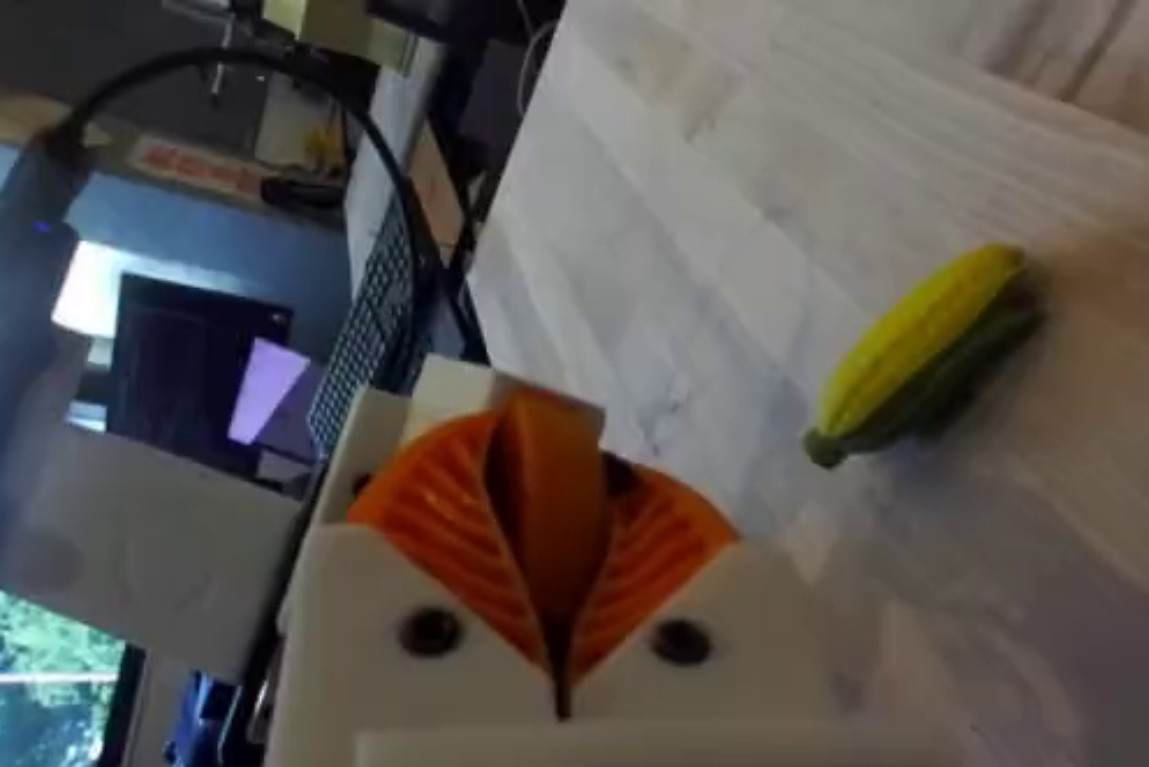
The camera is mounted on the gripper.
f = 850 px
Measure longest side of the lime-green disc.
lime-green disc not found
